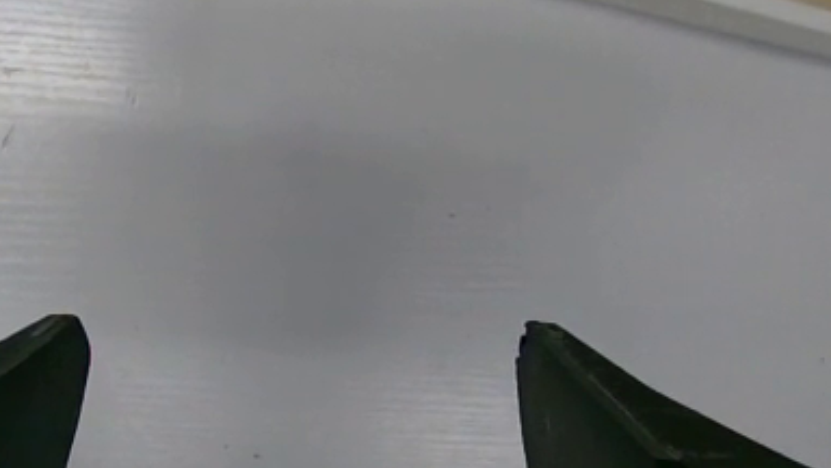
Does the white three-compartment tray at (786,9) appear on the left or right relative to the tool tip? Looks like right.
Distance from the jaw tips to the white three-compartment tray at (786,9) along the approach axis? 6.0 inches more.
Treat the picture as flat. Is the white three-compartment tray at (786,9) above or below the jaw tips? In the picture, the white three-compartment tray at (786,9) is above the jaw tips.
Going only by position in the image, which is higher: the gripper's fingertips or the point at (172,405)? In the image, the gripper's fingertips appear higher than the point at (172,405).
